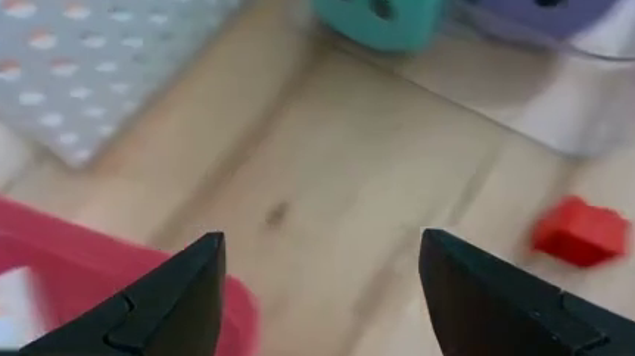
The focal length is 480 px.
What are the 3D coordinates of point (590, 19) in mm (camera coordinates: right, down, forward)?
(161, -94, 291)

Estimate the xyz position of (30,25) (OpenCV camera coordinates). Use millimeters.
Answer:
(-120, -64, 188)

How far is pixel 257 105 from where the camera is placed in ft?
0.965

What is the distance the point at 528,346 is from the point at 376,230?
0.197 m

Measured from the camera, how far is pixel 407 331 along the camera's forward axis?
0.806ft

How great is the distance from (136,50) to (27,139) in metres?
0.092

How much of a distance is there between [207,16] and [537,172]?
22.0 cm

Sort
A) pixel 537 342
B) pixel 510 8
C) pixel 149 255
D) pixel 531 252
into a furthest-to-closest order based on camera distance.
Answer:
pixel 510 8 > pixel 531 252 > pixel 149 255 > pixel 537 342

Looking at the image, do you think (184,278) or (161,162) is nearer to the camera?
(184,278)

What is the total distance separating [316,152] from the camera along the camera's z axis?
283 millimetres

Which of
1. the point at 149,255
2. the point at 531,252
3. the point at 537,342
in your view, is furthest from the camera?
the point at 531,252

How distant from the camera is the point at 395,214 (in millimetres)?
270

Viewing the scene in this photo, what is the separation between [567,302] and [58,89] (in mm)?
228

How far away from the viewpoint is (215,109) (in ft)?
0.957

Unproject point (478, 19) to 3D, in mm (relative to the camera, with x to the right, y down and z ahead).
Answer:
(101, -101, 307)

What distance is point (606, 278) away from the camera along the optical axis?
261 millimetres

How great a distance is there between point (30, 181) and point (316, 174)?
0.167 metres

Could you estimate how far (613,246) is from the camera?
23.5 centimetres

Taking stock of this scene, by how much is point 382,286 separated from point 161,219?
125mm

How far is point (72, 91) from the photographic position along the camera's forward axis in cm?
23.1

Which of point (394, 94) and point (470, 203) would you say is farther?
point (394, 94)

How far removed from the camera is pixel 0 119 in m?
0.281

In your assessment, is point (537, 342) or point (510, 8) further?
point (510, 8)
